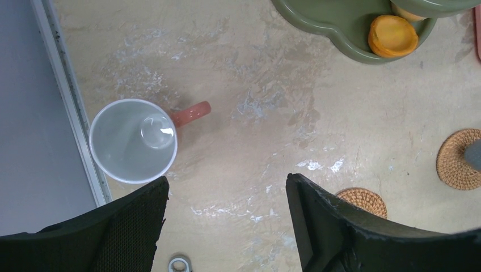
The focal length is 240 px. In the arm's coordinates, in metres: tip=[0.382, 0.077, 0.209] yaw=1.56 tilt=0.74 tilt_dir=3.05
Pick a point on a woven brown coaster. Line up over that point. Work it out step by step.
Woven brown coaster: at (456, 173)
Going straight down, the gripper lands at: (226, 143)
Offset right in the image ≈ 0.361 m
Offset up in the image ≈ -0.048 m
Image right, in the arm's axes = (cos(yaw), sin(yaw)) = (cos(1.56), sin(1.56)) = (0.011, 1.000)
Image up, in the arm's axes = (-sin(yaw), cos(yaw)) = (-1.000, 0.011)
Move = offset right × image right + offset up × image up = 0.361 × (0.011, 1.000) + (-0.048) × (-1.000, 0.011) = (0.052, 0.360) m
Goal = tip + move = (0.382, 0.077) + (0.052, 0.360) = (0.434, 0.437) m
Length of the move = √(0.052² + 0.360²) = 0.364 m
Already lined up (within 0.02 m)? 0.364 ≥ 0.02, so no
